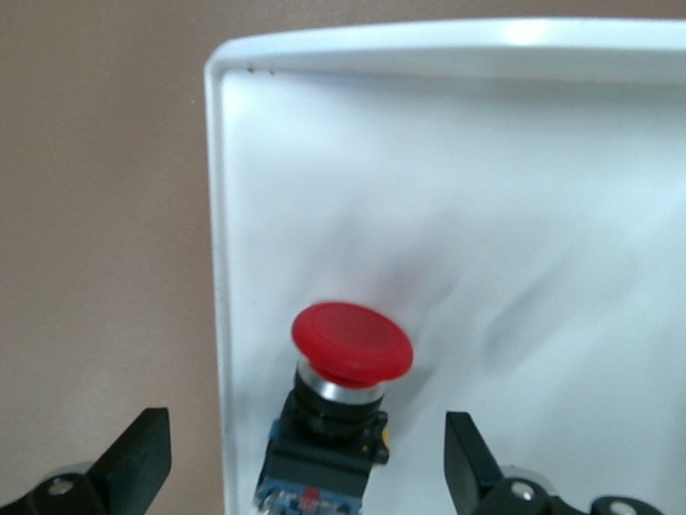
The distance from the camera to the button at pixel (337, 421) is 151 millimeters.
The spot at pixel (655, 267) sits 145 millimeters from the camera.
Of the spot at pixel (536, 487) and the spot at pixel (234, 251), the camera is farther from the spot at pixel (234, 251).
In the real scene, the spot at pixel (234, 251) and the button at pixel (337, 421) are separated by 67 millimeters, point to point.
